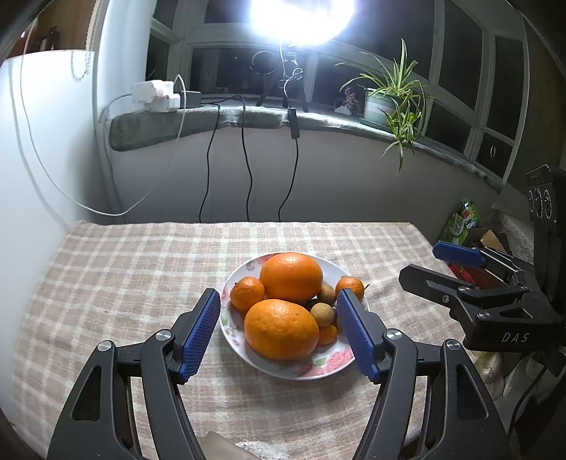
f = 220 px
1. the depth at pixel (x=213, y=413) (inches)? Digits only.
5.9
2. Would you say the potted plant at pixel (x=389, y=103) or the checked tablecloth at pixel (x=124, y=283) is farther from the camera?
potted plant
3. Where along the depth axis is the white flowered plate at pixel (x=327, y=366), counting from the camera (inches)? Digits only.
7.3
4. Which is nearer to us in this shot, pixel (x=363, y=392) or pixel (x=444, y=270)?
pixel (x=363, y=392)
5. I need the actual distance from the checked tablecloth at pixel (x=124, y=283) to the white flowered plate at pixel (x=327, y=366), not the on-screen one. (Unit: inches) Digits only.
11.4
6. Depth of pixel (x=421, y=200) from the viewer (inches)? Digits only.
23.9
